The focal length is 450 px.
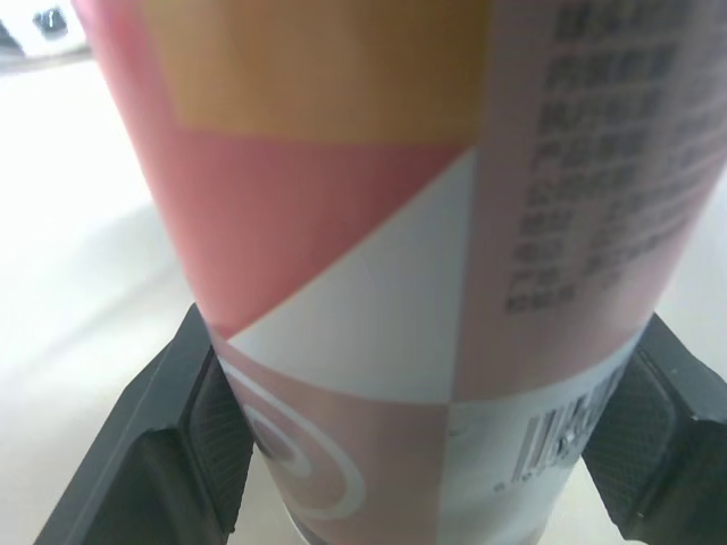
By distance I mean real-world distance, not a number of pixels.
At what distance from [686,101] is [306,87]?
0.118 ft

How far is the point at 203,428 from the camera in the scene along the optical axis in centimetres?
6.0

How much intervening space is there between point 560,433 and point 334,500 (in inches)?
1.25

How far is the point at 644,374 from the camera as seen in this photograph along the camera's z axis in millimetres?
60

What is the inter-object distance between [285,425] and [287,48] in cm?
4.4

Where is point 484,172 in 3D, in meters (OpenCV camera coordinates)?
(0.011, -0.009, 0.041)

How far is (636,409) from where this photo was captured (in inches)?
2.42

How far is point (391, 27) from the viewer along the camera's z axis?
35mm

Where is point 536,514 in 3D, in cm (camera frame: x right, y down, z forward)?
(2.7, 3.8, 6.8)

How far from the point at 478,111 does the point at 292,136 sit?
17 mm

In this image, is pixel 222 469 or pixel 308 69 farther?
pixel 222 469

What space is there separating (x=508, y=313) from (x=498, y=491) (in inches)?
1.02

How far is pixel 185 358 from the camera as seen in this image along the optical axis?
6.4 cm

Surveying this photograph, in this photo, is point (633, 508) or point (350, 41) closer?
point (350, 41)

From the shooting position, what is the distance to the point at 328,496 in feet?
0.203

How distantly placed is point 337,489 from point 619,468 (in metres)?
0.041

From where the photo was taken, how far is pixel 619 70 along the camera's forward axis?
38 mm

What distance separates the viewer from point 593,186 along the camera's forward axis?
0.143 ft

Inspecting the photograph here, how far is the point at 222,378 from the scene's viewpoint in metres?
0.064

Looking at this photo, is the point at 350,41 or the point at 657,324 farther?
the point at 657,324

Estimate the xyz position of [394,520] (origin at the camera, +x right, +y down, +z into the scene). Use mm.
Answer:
(4, 34, 60)
